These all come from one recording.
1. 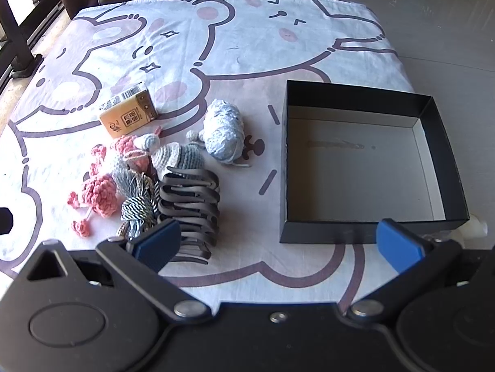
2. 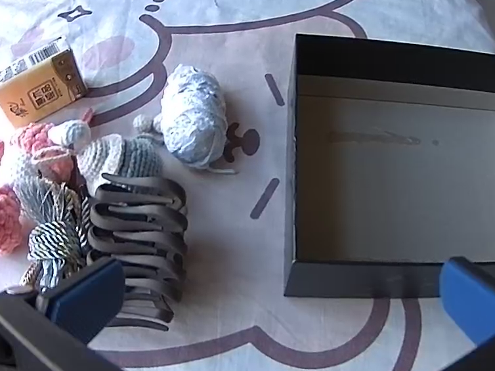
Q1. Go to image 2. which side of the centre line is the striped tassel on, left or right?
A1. left

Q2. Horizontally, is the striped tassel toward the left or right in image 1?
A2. left

